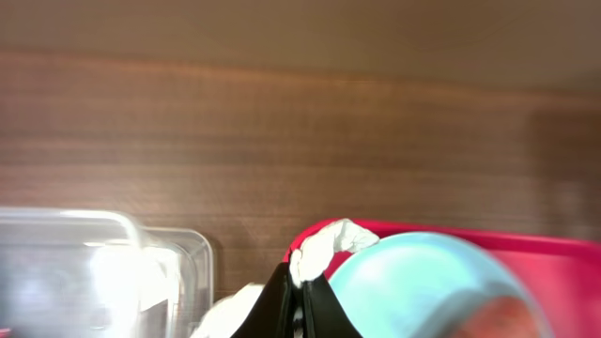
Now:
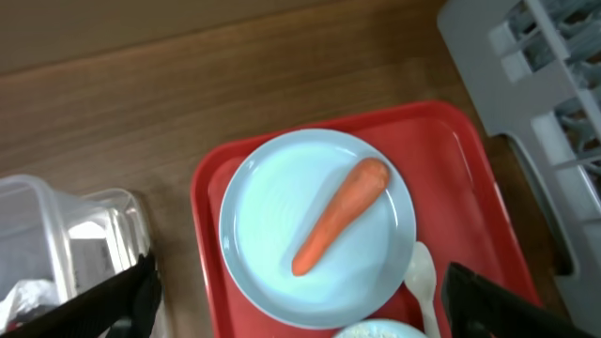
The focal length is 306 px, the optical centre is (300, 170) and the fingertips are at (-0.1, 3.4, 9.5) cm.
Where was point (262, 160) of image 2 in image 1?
[374, 252]
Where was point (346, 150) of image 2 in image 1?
[479, 272]
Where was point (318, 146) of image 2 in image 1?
[445, 256]
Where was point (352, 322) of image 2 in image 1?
out of view
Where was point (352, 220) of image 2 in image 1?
out of view
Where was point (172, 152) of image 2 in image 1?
[268, 205]
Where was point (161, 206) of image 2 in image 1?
[238, 265]
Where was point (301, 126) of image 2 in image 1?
[432, 225]
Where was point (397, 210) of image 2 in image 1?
out of view
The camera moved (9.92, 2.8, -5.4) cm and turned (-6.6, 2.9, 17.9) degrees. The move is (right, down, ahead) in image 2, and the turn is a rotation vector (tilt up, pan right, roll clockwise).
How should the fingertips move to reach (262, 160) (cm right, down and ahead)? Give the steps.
Same point in image 1: (374, 252)
Lens distortion: small
Corrected for the turn = (374, 252) rotated by (6.6, -2.9, -17.9) degrees = (372, 192)
Shift in x = 372 − 262 = 110 px
Pixels from centre = 372 − 300 = 72 px
Depth = (focal length × move right − pixels from centre × move ahead) / shift = (306 × 9.92 − 72 × (-5.4)) / 110 = (3035.52 − (-388.8)) / 110 = 3424.32 / 110 = 31.1 cm
Right of the camera = (x − centre x) × depth / focal length = (262 − 300) × 31.1 / 306 = -3.9 cm
Down from the camera = (y − centre y) × depth / focal length = (160 − 170) × 31.1 / 306 = -1.0 cm
From the fingertips = (right, down, depth) − fingertips = (-3.9, -1.0, 31.1) − (-0.1, 3.4, 9.5) = (-3.8, -4.4, 21.6) cm
If I closed now, would that point be between the fingertips? no
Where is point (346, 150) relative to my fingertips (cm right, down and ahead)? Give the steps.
Same point in image 1: (479, 272)
Lens distortion: small
Corrected for the turn = (479, 272) rotated by (6.6, -2.9, -17.9) degrees = (472, 178)
Shift in x = 472 − 346 = 126 px
Pixels from centre = 472 − 300 = 172 px
Depth = (focal length × move right − pixels from centre × move ahead) / shift = (306 × 9.92 − 172 × (-5.4)) / 126 = (3035.52 − (-928.8)) / 126 = 3964.32 / 126 = 31.5 cm
Right of the camera = (x − centre x) × depth / focal length = (346 − 300) × 31.5 / 306 = 4.7 cm
Down from the camera = (y − centre y) × depth / focal length = (150 − 170) × 31.5 / 306 = -2.1 cm
From the fingertips = (right, down, depth) − fingertips = (4.7, -2.1, 31.5) − (-0.1, 3.4, 9.5) = (4.8, -5.5, 22.0) cm
If I closed now, would that point be between the fingertips? no
